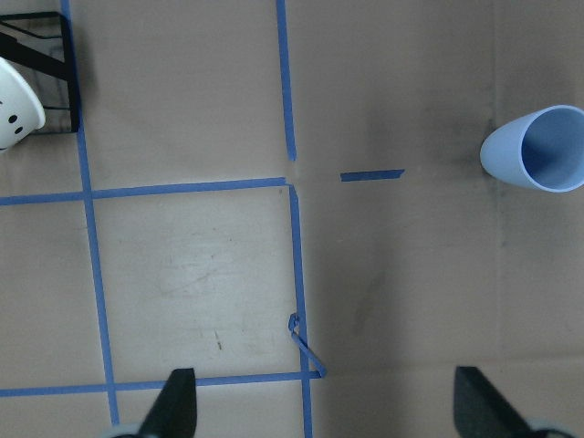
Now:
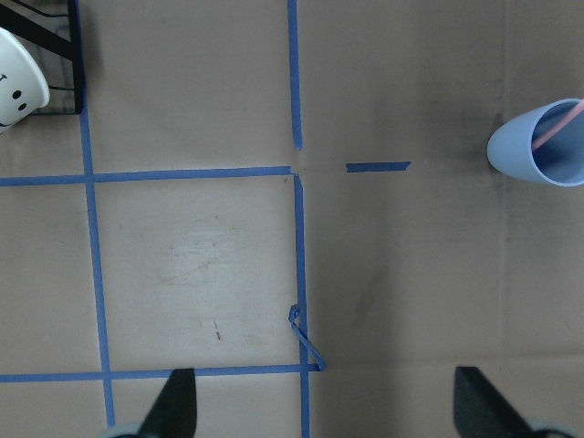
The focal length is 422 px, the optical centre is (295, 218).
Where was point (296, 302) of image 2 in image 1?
[295, 310]
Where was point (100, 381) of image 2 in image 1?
[105, 393]
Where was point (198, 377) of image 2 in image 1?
[200, 386]
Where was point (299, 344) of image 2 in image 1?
[300, 352]
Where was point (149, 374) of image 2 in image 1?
[153, 385]
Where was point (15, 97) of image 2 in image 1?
[11, 121]
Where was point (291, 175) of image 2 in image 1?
[286, 186]
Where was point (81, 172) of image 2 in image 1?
[80, 189]
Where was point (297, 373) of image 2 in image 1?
[299, 381]
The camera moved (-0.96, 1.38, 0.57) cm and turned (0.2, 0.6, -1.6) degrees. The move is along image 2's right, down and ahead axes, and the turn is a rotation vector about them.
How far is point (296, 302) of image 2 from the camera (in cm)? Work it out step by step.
Match in image 1: (295, 310)
Lens distortion: small
With the camera's turn undone = (295, 310) rotated by (-0.2, -0.6, 1.6) degrees = (288, 311)
Shift in y = 311 - 302 = 9 px, too small to triangulate
Depth by eye ≈ 50.4 cm
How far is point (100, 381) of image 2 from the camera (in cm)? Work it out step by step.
Match in image 1: (105, 393)
Lens distortion: small
With the camera's turn undone = (105, 393) rotated by (-0.2, -0.6, 1.6) degrees = (95, 390)
Shift in y = 390 - 381 = 9 px, too small to triangulate
Depth by eye ≈ 51.3 cm
